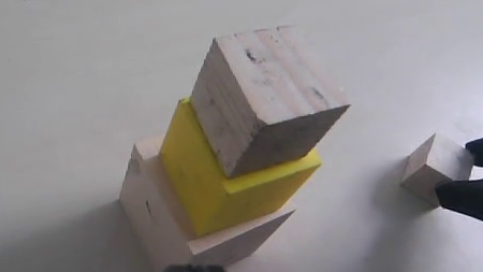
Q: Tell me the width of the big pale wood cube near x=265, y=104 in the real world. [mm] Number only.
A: 62
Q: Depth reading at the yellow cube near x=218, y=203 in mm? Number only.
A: 271
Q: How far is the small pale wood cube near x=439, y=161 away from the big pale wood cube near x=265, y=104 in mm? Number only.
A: 277
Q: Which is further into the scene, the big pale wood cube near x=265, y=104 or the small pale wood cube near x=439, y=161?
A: small pale wood cube
